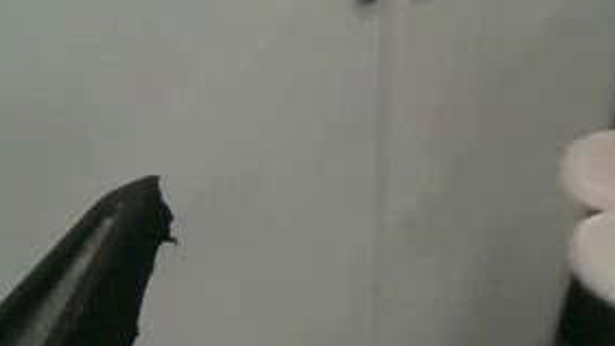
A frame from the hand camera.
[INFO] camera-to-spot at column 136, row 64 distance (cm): 25.3
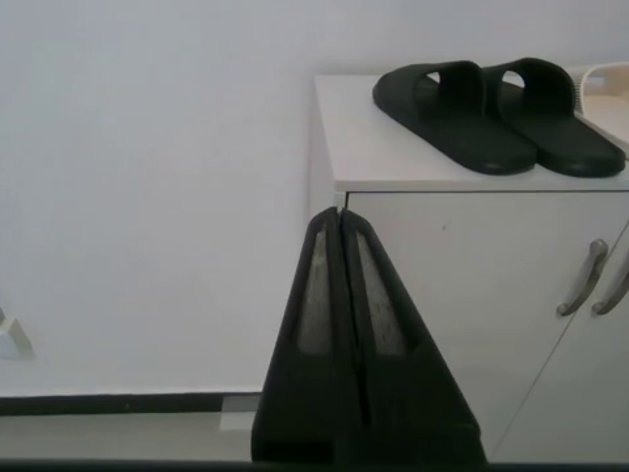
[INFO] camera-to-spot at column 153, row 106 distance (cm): 48.7
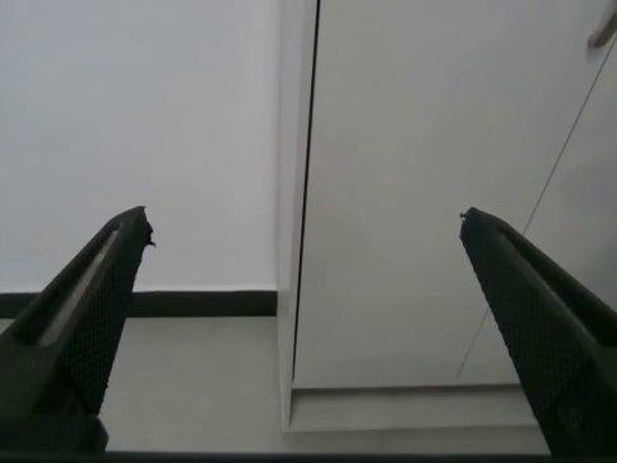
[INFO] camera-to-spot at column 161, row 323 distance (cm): 70.9
